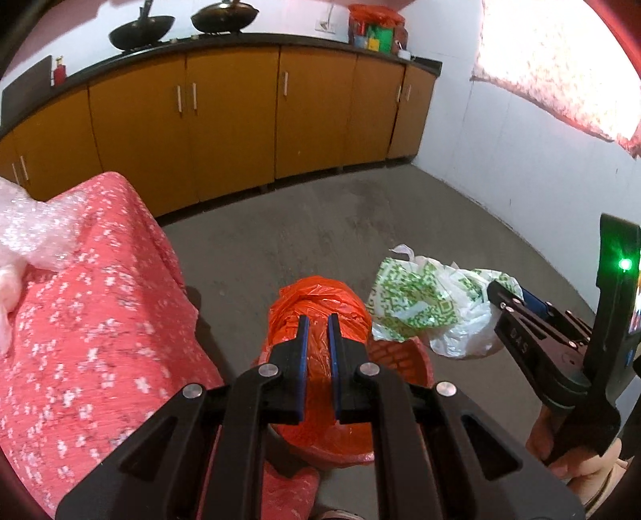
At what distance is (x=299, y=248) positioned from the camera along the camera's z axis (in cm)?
93.2

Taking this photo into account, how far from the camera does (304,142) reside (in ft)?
3.61

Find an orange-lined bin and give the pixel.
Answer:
(400, 356)

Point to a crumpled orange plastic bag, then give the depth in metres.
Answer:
(318, 300), 0.140 metres

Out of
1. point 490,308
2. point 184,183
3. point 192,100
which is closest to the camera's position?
point 490,308

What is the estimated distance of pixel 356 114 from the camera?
113.6 cm

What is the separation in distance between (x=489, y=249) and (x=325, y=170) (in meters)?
1.03

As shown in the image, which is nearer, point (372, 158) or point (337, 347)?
point (337, 347)

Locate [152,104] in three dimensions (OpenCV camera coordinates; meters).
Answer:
(-0.591, -0.550, 0.588)

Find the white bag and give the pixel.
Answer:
[424,304]

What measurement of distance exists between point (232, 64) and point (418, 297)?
38.92 inches

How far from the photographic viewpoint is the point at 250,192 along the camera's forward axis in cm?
117.6

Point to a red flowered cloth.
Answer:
[79, 328]

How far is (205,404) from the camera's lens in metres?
0.06

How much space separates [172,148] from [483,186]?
1.73 m

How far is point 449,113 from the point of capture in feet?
4.21

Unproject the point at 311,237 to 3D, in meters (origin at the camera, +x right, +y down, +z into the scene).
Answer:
(-0.035, -0.088, 0.980)

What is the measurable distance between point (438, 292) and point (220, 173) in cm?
103.0

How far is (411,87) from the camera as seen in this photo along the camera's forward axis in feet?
3.83

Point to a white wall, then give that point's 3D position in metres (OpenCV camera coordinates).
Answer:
[521,167], at (1.203, -0.554, 1.029)

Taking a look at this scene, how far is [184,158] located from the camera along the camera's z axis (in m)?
0.81

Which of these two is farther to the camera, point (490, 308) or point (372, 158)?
point (372, 158)
